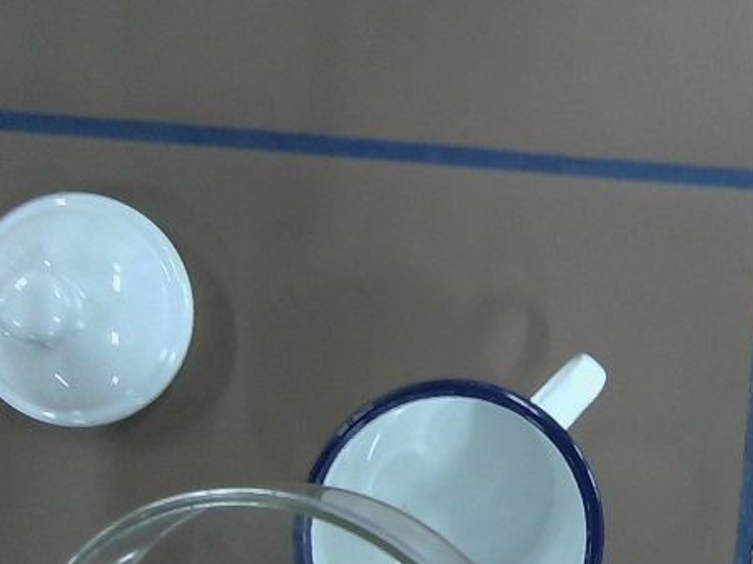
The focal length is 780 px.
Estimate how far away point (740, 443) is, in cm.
41.3
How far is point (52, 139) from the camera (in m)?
0.407
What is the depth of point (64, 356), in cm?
38.3
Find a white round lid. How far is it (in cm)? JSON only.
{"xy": [77, 301], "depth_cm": 38.3}
